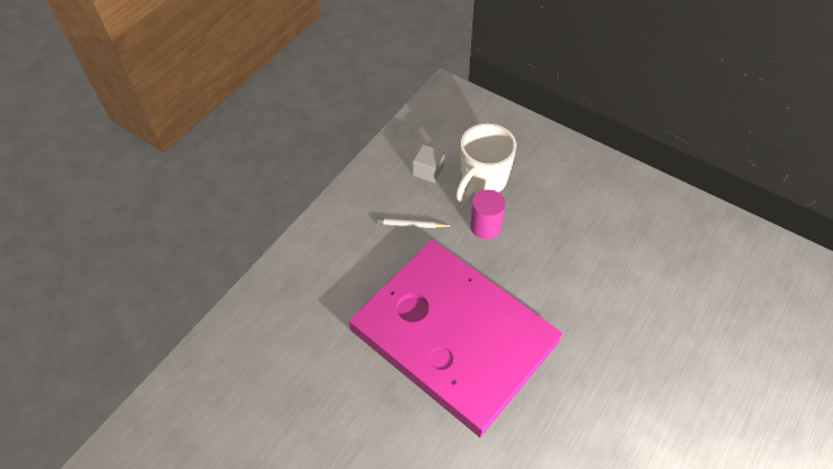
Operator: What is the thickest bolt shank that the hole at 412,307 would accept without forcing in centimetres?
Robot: 4.0 centimetres
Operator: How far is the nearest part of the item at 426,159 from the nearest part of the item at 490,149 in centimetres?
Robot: 2.6 centimetres
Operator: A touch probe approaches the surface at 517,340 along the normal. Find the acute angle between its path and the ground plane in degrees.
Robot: 90 degrees
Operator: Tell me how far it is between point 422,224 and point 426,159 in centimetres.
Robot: 9.7 centimetres
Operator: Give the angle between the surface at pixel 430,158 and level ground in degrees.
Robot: 1 degree
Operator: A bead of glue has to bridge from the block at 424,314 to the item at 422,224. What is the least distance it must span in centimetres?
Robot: 3.4 centimetres
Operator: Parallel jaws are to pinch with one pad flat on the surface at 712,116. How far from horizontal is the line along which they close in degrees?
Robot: 0 degrees
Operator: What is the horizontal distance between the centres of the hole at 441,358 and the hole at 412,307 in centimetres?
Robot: 7.6 centimetres
